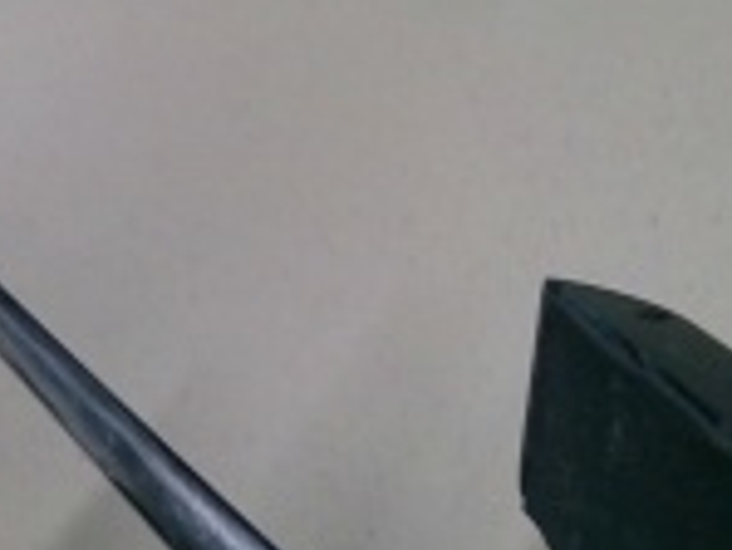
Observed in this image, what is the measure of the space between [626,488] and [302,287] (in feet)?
0.214

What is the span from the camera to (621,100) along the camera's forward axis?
16.6 cm

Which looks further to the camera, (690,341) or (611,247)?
(611,247)

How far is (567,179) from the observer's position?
0.518 feet

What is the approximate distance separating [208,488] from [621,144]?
7.7cm

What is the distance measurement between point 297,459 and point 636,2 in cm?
9.3

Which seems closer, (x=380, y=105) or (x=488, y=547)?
(x=488, y=547)

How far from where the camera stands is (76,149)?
159mm

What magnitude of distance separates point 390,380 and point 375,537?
0.069 ft

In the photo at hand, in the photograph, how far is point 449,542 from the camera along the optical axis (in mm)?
127

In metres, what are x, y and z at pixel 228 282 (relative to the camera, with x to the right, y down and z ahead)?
(-0.019, 0.001, 0.146)

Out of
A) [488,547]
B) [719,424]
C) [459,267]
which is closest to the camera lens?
[719,424]

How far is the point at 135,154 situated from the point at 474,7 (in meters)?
0.059

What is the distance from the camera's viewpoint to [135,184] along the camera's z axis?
0.156 metres

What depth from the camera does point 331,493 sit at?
0.129 metres

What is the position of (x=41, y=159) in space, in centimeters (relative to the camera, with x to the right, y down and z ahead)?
(-5.0, -1.8, 15.8)

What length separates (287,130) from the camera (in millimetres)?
162

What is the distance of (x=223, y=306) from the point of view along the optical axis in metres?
0.144

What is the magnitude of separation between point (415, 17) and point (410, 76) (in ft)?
0.043

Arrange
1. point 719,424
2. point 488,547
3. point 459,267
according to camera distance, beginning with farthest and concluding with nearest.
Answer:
1. point 459,267
2. point 488,547
3. point 719,424

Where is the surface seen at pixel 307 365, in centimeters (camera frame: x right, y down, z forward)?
(-0.8, 1.2, 13.9)

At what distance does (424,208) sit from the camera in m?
0.154
